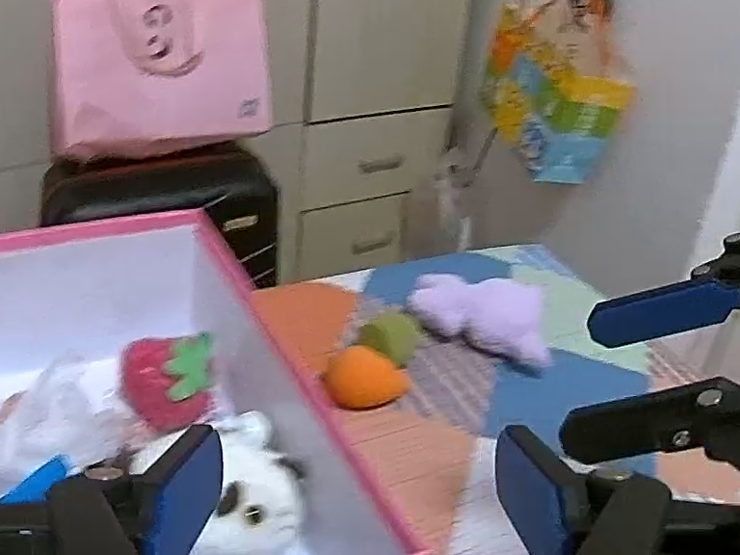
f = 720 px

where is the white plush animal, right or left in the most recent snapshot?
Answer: left
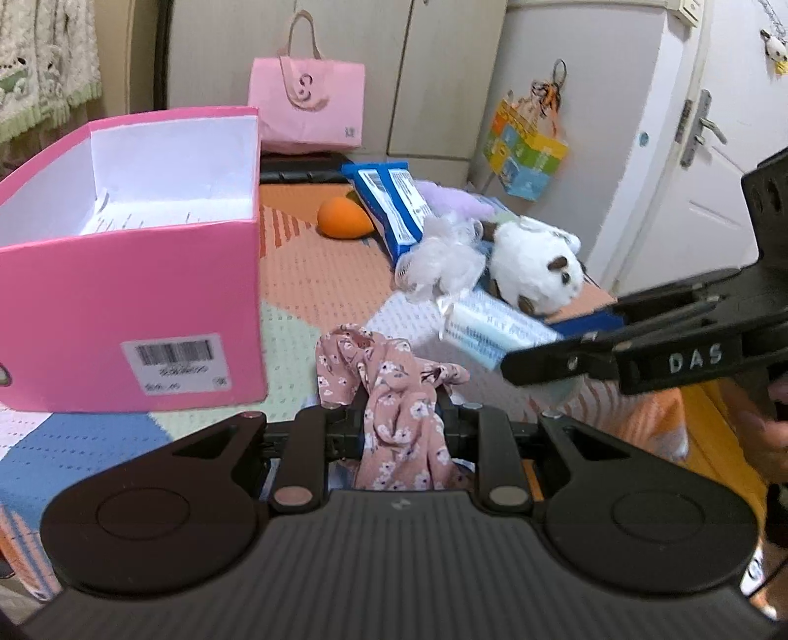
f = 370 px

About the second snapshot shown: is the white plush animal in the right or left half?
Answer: right
